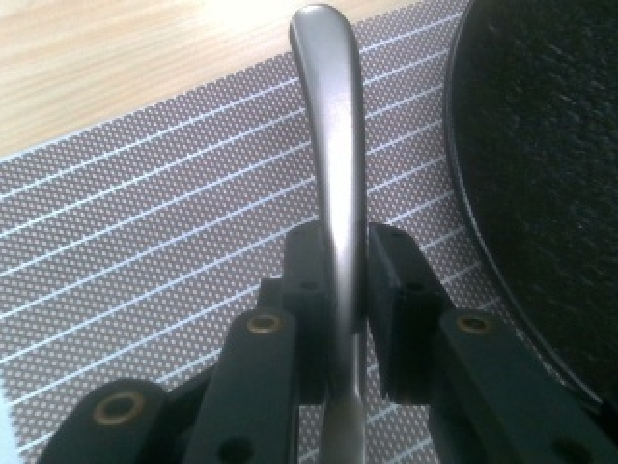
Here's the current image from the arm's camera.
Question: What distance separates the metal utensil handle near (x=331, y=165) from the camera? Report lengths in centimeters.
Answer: 10.3 cm.

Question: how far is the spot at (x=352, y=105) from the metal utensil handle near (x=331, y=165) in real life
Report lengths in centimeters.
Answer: 1.8 cm.

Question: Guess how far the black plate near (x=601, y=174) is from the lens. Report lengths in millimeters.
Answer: 138 mm.

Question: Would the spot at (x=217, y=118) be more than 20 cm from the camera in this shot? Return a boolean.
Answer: False

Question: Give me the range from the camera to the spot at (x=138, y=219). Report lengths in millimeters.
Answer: 136 mm.

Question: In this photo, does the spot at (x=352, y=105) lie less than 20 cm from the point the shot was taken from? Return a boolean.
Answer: True

